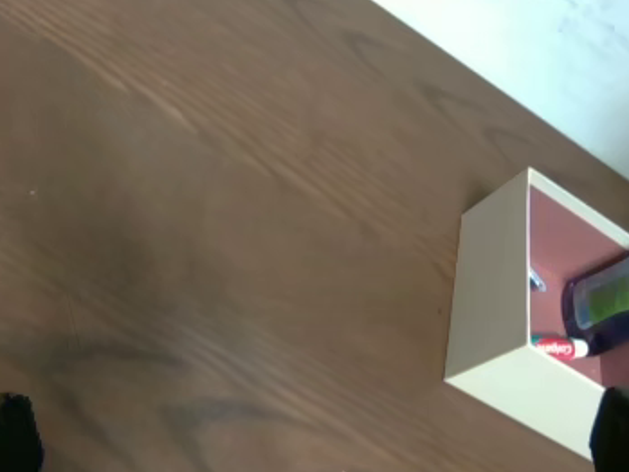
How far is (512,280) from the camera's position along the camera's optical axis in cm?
46.6

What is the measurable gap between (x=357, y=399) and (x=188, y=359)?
0.430 feet

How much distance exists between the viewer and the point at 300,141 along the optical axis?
1.745ft

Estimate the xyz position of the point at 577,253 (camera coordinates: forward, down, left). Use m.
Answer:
(0.594, 0.017, -0.265)

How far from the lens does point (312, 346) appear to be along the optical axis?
1.433 feet

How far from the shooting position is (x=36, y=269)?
1.180ft

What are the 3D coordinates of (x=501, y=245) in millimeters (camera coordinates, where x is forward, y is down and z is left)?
(505, 8, -160)

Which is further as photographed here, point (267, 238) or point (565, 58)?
point (565, 58)

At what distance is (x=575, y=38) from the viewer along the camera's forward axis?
69.0 cm

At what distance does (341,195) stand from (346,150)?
57 millimetres

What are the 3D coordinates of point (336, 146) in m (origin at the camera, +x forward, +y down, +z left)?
(0.554, -0.085, -0.020)

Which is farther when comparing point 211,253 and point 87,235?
point 211,253

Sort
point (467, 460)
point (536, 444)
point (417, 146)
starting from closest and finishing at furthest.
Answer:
point (467, 460), point (536, 444), point (417, 146)

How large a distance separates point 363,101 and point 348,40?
8.8cm

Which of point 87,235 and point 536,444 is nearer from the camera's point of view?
point 87,235

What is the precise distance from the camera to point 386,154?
585mm

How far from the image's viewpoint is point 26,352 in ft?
1.101

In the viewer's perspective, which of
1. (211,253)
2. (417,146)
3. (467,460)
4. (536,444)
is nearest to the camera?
(211,253)

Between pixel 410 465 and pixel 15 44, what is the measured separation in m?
0.427

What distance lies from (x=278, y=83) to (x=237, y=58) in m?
0.045

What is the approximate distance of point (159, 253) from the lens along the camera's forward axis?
40.8cm

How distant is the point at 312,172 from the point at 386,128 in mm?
125

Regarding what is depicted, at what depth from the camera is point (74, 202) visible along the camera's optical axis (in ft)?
1.289
